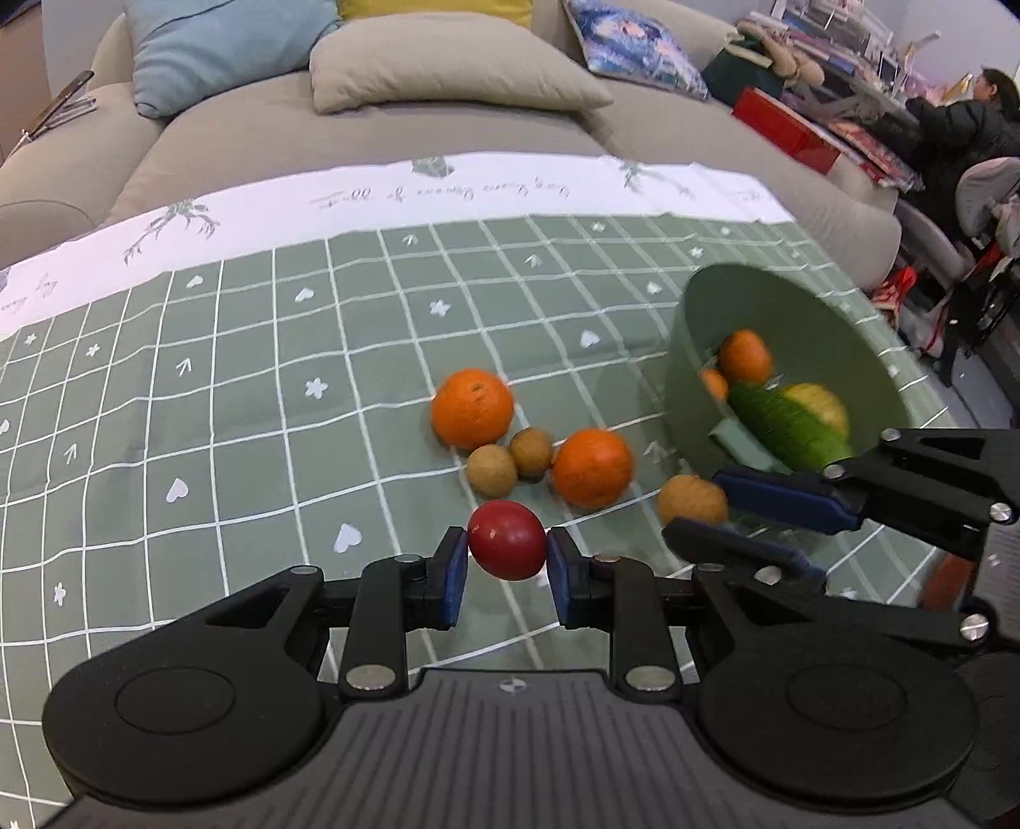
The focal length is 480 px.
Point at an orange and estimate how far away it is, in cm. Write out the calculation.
Position in the image: (472, 407)
Edge pixels: (454, 446), (490, 373)
Span in pixels = sqrt((490 - 454)^2 + (446 - 373)^2) = 81 px
Physical span ≈ 4.4 cm
Depth = focal length * physical span / span in pixels = 480 * 4.4 / 81 = 26.1 cm
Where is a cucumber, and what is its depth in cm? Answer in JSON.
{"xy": [788, 430], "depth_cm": 21.5}
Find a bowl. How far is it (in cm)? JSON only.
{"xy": [813, 344], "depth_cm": 31.9}
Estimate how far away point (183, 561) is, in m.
0.200
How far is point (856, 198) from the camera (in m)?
0.869
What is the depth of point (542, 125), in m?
0.596
